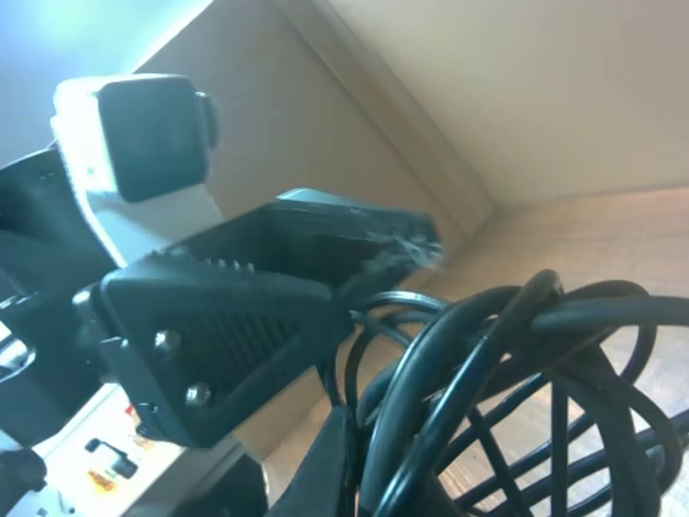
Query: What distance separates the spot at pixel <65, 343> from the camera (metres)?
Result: 0.252 m
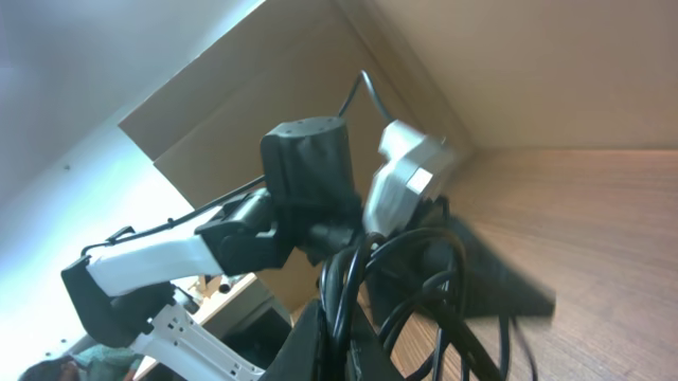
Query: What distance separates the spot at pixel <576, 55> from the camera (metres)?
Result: 0.612 m
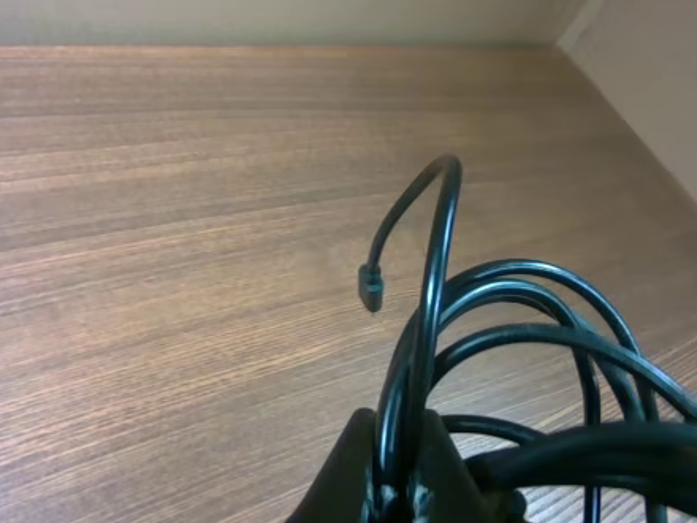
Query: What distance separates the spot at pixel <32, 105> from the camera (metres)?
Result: 0.483 m
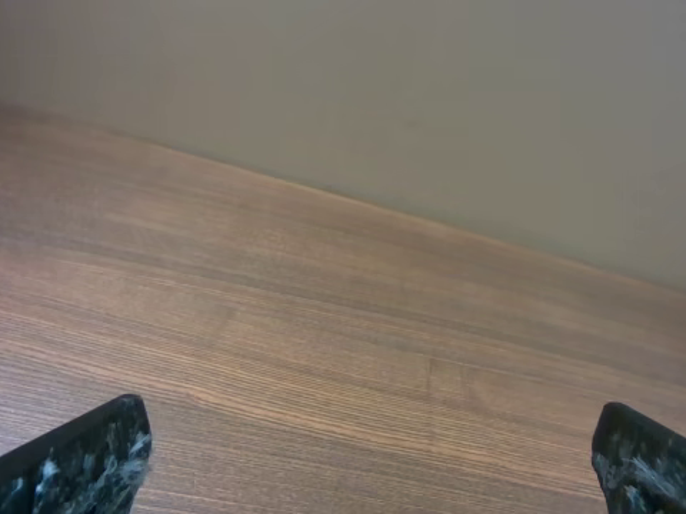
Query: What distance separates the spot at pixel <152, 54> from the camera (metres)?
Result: 0.578 m
